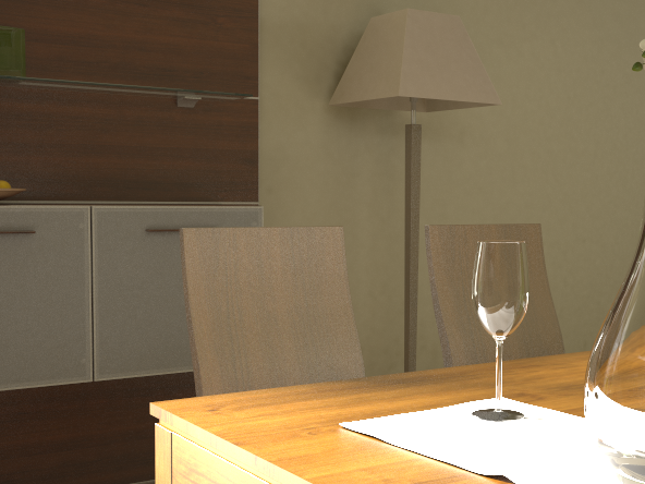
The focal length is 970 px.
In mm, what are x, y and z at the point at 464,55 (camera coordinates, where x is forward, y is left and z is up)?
(3748, -553, 725)

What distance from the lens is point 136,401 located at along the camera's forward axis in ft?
11.8

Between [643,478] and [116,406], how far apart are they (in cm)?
291

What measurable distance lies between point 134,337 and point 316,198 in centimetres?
109

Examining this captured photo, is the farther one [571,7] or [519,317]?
[571,7]

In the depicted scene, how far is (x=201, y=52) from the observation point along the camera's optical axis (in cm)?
368

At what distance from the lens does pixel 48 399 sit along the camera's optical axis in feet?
11.3

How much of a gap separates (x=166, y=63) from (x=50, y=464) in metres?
1.50

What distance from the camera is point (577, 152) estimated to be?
4.77 m

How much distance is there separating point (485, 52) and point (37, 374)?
97.7 inches

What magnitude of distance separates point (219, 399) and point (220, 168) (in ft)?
7.94

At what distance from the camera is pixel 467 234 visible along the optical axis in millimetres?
2190

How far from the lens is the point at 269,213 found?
3.90m

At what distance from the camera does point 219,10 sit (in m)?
3.71

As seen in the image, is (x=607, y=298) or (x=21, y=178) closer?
(x=21, y=178)

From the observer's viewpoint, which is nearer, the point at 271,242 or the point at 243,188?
the point at 271,242

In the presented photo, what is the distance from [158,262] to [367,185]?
1183mm

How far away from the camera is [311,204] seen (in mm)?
3997

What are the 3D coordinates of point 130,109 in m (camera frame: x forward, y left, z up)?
(3.55, 0.69, 0.47)

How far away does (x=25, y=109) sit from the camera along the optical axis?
337cm

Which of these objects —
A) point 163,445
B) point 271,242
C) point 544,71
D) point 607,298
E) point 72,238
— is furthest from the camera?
point 607,298

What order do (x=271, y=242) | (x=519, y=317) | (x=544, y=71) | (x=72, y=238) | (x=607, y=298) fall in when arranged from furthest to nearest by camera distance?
(x=607, y=298) > (x=544, y=71) > (x=72, y=238) > (x=271, y=242) > (x=519, y=317)

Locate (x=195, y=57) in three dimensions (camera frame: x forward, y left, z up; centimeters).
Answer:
(367, 47, 69)
